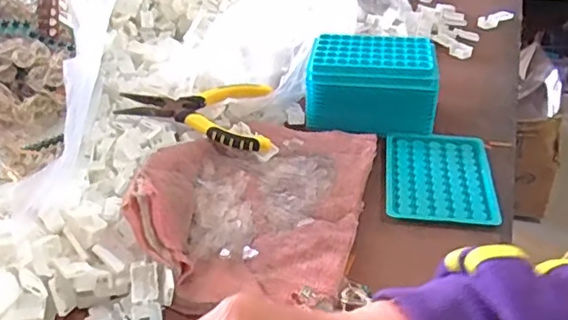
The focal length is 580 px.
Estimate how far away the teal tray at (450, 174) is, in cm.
54.1
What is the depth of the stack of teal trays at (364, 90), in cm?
62.2
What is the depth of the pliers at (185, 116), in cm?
59.8
